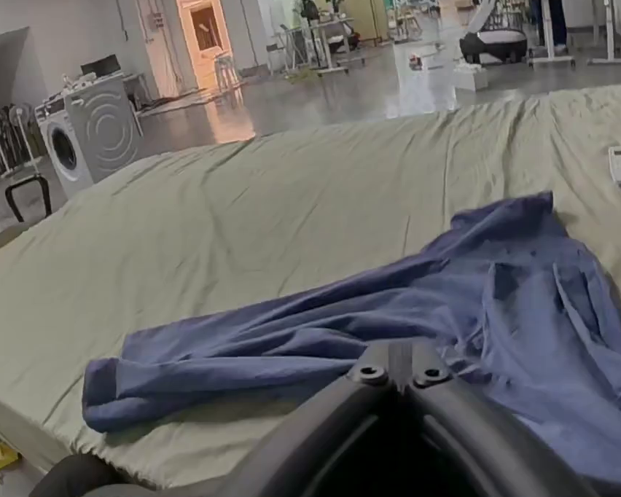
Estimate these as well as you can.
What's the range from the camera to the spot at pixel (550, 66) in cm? 313 cm
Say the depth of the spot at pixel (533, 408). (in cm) 31 cm
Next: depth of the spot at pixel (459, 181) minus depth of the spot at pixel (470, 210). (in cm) 14 cm
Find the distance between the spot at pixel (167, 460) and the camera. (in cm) 40 cm
